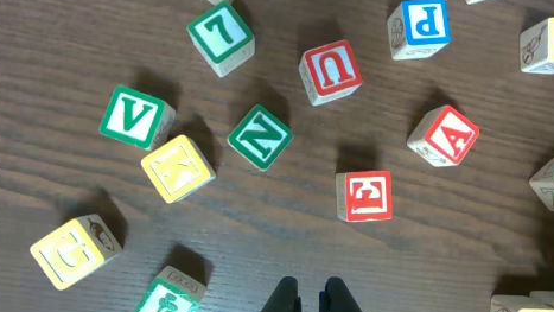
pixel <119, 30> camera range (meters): 0.263
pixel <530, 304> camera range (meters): 0.244
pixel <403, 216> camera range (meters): 0.264
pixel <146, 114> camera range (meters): 0.230
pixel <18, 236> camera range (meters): 0.252
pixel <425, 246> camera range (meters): 0.263
